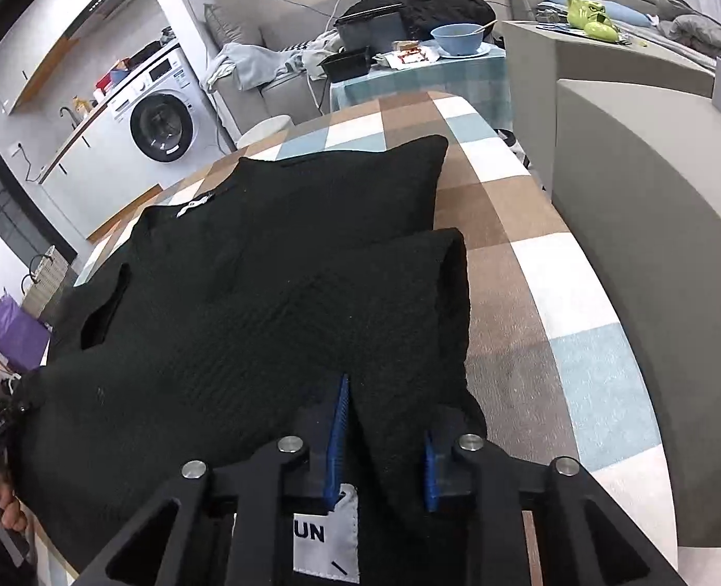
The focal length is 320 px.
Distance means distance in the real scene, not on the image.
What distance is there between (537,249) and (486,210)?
48 millimetres

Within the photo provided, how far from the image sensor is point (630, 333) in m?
0.191

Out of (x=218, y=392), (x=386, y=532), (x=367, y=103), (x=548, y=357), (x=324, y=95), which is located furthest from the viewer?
(x=324, y=95)

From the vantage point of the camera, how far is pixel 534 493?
5.9 centimetres

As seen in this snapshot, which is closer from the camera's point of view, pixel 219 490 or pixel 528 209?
pixel 219 490

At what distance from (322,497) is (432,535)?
0.055 m

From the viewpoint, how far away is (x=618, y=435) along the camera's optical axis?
9.5 centimetres

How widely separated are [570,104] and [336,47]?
4.553 feet

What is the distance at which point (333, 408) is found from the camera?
0.093 m

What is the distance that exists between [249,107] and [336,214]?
5.278 ft

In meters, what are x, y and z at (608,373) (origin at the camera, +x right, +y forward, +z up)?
(0.117, 0.113, -0.037)

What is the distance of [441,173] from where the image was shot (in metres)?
0.241

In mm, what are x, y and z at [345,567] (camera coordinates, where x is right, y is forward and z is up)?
(-7, 85, -101)

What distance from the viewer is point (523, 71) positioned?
0.568 m

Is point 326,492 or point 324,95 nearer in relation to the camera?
point 326,492

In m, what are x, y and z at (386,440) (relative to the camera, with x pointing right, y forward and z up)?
(0.008, 0.098, -0.049)

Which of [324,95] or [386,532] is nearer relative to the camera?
[386,532]

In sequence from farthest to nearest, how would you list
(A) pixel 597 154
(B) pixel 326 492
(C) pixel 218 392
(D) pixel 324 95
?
(D) pixel 324 95
(A) pixel 597 154
(C) pixel 218 392
(B) pixel 326 492

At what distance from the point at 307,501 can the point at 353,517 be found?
47mm

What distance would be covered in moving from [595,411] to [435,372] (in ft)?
0.266

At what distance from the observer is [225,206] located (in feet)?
0.990

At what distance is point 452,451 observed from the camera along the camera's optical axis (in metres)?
0.074

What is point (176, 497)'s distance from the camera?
0.181 ft
